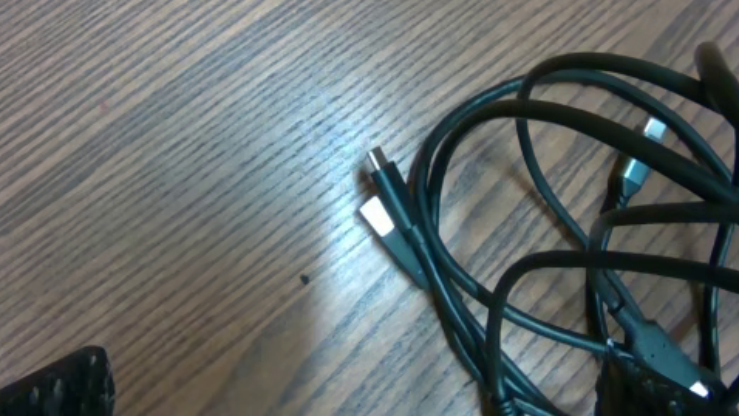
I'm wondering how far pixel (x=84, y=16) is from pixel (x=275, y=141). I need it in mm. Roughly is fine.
Approx. 84 mm
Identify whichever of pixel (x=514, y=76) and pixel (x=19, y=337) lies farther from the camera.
Pixel (x=514, y=76)
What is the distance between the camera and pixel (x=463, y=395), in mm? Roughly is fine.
Approx. 192 mm
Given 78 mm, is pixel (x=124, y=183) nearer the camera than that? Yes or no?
No
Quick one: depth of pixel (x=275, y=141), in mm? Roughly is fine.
Approx. 188 mm
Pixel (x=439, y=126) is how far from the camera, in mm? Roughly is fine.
Approx. 197 mm
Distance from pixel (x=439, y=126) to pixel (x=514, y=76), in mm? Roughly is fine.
Approx. 38 mm
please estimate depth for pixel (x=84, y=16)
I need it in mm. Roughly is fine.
Approx. 182 mm
